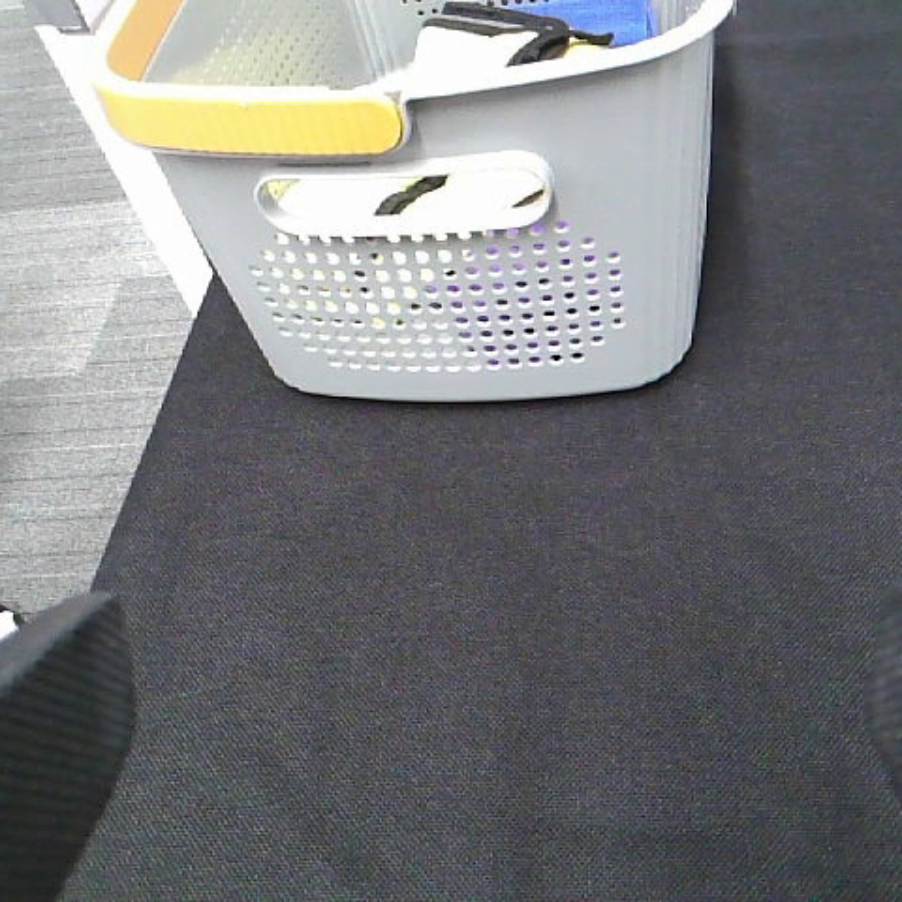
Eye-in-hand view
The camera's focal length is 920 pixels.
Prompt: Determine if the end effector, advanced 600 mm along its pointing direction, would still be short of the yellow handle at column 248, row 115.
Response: no

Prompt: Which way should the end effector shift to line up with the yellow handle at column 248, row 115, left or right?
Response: left

